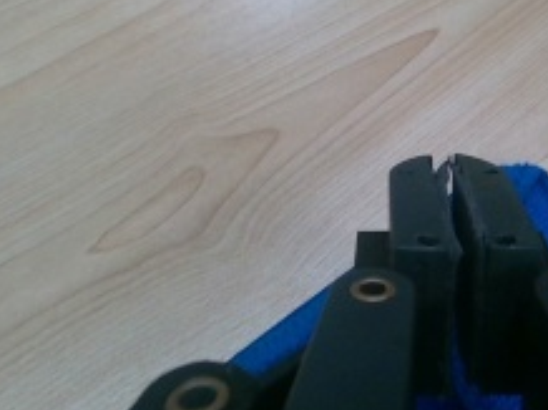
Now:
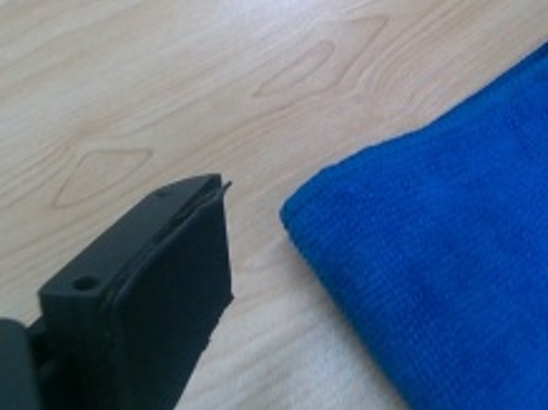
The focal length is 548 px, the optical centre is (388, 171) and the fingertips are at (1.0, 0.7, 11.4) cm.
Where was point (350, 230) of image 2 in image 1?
out of view
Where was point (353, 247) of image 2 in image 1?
out of view
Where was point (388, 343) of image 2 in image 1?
out of view
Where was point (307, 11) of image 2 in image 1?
[178, 121]
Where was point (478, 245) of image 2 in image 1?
out of view
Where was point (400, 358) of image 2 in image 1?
out of view
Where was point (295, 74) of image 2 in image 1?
[148, 218]
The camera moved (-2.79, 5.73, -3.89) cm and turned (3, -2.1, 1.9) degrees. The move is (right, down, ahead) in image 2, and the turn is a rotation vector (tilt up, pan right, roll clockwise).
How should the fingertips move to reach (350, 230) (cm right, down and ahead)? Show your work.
In image 1: out of view, so can't triangulate
Depth by eye ≈ 14.4 cm
Right of the camera = (x - centre x) × depth / focal length = (350 - 388) × 14.4 / 548 = -1.0 cm
Down from the camera = (y - centre y) × depth / focal length = (230 - 171) × 14.4 / 548 = 1.6 cm
Offset = (right, down, depth) - fingertips = (-1.0, 1.6, 14.4) - (1.0, 0.7, 11.4) = (-2.0, 0.9, 3.0) cm
Would the fingertips close on that exact spot? no
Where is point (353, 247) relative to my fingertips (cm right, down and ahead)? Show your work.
In image 1: out of view, so can't triangulate
Depth by eye ≈ 14.2 cm
Right of the camera = (x - centre x) × depth / focal length = (353 - 388) × 14.2 / 548 = -0.9 cm
Down from the camera = (y - centre y) × depth / focal length = (247 - 171) × 14.2 / 548 = 2.0 cm
Offset = (right, down, depth) - fingertips = (-0.9, 2.0, 14.2) - (1.0, 0.7, 11.4) = (-1.9, 1.3, 2.8) cm
Would the fingertips close on that exact spot? no
